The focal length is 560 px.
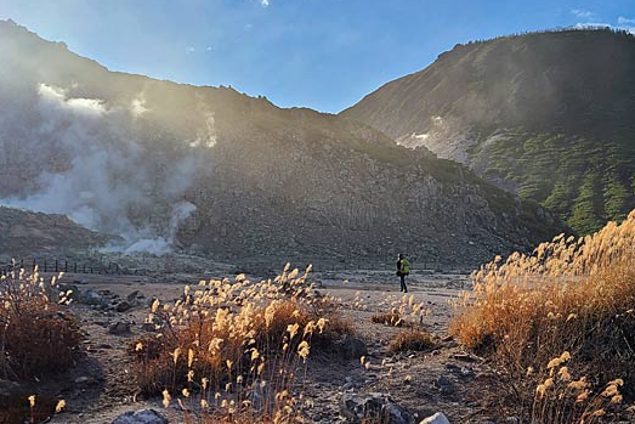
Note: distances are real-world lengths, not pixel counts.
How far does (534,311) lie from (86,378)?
19.5 feet

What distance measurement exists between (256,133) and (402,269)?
37427 millimetres

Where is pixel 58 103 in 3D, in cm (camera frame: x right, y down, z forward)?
(-2387, -1002, 5195)

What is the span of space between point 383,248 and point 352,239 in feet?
8.55

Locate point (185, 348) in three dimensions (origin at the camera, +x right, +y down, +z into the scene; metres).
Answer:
(-1.69, 1.74, 7.25)

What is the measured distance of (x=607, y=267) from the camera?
23.6 ft

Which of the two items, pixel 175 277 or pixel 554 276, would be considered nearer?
pixel 554 276

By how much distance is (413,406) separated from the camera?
627 cm

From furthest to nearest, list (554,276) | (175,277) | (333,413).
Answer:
(175,277) → (554,276) → (333,413)

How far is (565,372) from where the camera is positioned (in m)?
4.71

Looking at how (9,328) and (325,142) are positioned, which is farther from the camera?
(325,142)

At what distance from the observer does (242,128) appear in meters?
56.7

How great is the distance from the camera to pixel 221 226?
144 feet

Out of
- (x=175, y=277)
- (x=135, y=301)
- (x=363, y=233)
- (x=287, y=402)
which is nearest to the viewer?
(x=287, y=402)

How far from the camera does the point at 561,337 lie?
6395mm

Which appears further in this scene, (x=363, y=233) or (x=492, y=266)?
(x=363, y=233)

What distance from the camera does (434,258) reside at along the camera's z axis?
45.6 metres

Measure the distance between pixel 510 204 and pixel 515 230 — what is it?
5.41m

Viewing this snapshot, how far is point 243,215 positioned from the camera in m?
45.7

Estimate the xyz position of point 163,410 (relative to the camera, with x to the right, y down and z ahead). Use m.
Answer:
(-1.67, 2.15, 6.21)

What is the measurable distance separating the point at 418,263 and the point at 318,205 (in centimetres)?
1082

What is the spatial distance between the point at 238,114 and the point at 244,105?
4.67 meters

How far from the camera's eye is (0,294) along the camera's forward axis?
9305 millimetres
